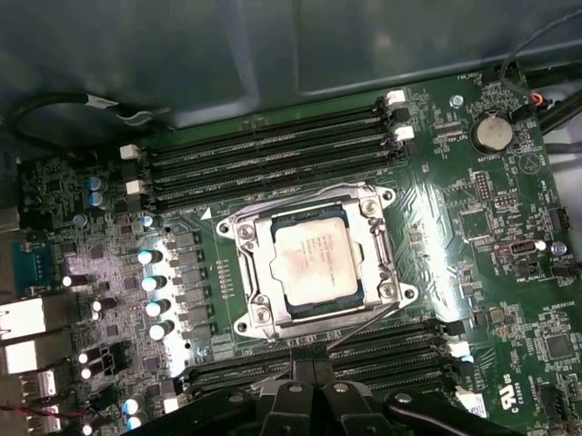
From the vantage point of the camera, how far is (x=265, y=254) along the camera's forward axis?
0.647ft

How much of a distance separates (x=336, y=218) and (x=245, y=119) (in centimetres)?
7.9

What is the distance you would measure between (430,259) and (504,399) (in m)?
0.08

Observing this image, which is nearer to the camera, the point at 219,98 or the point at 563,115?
the point at 219,98

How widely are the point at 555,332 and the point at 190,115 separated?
23.7 centimetres

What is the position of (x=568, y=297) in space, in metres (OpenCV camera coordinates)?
(0.155, 0.042, 0.198)

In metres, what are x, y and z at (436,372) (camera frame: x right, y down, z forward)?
(0.078, 0.080, 0.190)

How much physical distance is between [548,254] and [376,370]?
0.12m

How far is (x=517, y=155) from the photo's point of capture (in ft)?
0.68

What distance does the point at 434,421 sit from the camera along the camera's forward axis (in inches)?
3.76

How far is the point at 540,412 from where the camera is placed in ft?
0.63

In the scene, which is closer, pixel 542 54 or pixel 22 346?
pixel 22 346

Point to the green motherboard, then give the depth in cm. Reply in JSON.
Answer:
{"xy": [473, 219], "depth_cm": 20.3}

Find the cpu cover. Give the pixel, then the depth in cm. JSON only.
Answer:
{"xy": [377, 259], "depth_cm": 19.6}

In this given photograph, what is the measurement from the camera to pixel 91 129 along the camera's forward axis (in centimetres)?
19.2

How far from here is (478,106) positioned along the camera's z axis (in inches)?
8.23

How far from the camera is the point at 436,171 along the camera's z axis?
0.675ft

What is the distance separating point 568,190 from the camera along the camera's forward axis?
0.22m
